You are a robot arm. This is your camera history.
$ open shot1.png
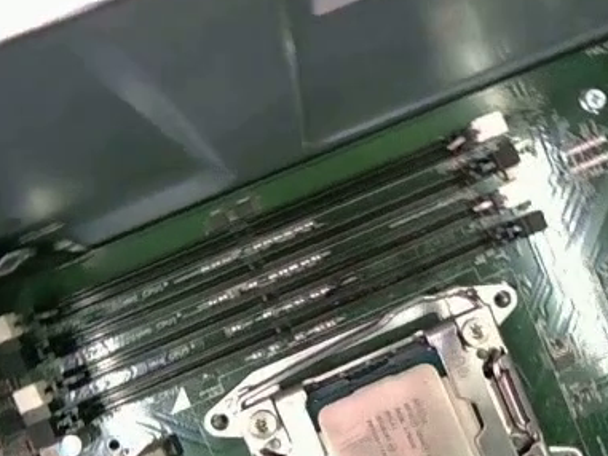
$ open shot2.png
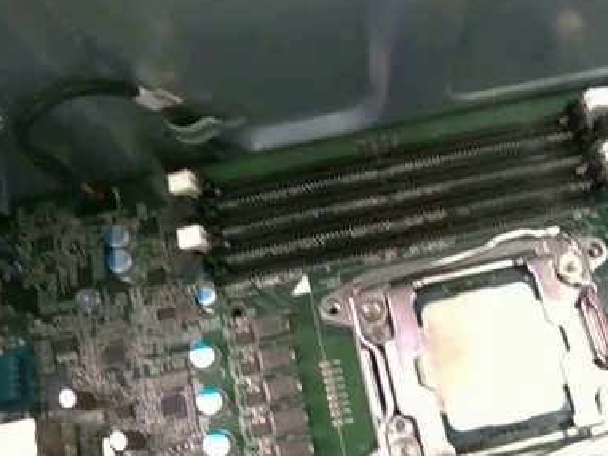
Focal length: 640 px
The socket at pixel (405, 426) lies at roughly 197 millimetres from the camera.
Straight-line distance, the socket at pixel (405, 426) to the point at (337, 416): 23 millimetres.
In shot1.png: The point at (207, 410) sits 192 millimetres from the camera.
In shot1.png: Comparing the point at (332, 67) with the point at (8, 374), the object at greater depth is the point at (8, 374).
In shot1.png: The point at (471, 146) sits 186 millimetres from the camera.
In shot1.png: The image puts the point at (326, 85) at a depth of 136 millimetres.
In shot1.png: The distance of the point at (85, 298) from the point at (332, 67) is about 111 millimetres.
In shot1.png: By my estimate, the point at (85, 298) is 193 millimetres from the camera.
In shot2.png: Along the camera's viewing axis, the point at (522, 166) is 226 millimetres out.
